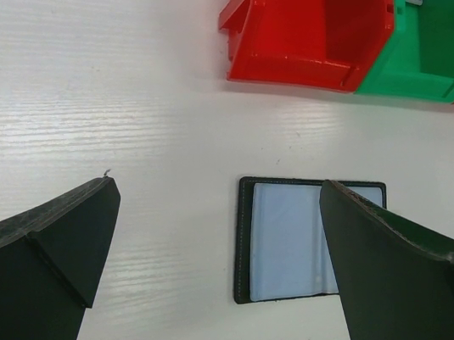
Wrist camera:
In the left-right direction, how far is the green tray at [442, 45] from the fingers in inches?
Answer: Right by 8.6 inches.
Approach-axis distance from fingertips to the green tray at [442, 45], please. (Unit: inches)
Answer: 9.2 inches.
